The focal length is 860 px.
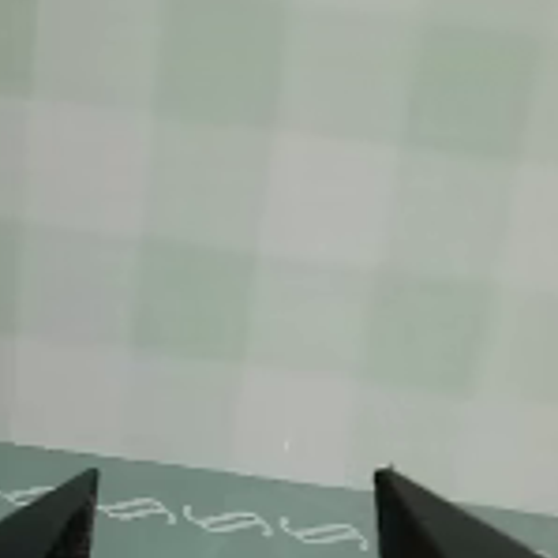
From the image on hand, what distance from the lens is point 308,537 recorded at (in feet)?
1.028

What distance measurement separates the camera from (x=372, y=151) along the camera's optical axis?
0.292 meters

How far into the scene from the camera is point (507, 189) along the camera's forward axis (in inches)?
11.64

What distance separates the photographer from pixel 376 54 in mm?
286

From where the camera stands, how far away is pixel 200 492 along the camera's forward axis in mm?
309

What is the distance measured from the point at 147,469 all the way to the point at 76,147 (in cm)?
11.7

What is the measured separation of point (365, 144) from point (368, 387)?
0.278 feet

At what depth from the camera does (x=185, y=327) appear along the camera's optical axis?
0.299m

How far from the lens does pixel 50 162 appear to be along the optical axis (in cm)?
28.8

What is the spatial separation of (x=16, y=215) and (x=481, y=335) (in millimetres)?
166

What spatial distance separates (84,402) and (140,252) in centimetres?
5.8

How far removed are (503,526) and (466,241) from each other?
0.350ft

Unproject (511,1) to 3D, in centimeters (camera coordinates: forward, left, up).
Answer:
(28.5, -7.4, 8.8)

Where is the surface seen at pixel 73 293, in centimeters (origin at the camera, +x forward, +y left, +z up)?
(29.6, 7.2, -0.5)

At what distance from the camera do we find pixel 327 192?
11.55 inches

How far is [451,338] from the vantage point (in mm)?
303

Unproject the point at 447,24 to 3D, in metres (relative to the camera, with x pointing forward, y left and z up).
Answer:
(0.286, -0.054, 0.082)

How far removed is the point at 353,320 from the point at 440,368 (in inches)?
1.39
